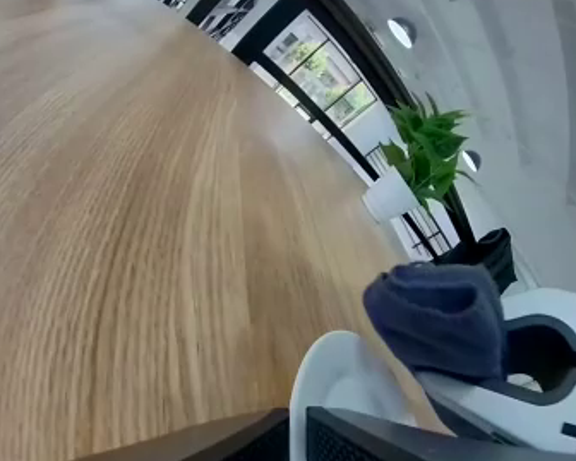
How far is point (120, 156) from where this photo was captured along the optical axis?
123 millimetres

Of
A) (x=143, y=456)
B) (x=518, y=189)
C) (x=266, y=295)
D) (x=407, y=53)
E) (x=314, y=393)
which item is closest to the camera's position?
(x=143, y=456)

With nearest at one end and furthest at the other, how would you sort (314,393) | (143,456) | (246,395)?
(143,456) → (246,395) → (314,393)

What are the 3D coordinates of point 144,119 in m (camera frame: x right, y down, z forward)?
(-0.092, -0.075, 0.157)

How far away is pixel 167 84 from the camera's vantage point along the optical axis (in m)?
0.207

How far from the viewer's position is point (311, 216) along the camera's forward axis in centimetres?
26.6

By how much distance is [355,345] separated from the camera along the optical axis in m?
0.147

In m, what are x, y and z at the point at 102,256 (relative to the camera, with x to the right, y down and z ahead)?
(-0.070, 0.007, 0.087)

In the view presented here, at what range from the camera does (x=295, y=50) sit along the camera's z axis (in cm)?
529.9

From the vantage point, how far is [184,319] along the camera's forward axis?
97mm

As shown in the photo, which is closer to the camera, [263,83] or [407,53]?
[263,83]

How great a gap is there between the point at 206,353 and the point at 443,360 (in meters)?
0.119

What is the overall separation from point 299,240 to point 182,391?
154 millimetres

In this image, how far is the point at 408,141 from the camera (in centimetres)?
48.9

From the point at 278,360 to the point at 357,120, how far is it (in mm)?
6694

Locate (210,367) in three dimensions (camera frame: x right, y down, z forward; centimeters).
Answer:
(-3.2, 5.3, 9.1)

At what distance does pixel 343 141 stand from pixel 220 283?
2.576 ft

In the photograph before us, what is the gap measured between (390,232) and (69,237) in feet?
2.032

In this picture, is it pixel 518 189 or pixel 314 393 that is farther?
pixel 518 189

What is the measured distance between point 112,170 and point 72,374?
0.307 ft

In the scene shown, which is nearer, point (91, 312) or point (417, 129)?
point (91, 312)

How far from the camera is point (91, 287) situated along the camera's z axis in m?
0.077

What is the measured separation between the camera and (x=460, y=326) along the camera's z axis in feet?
0.341
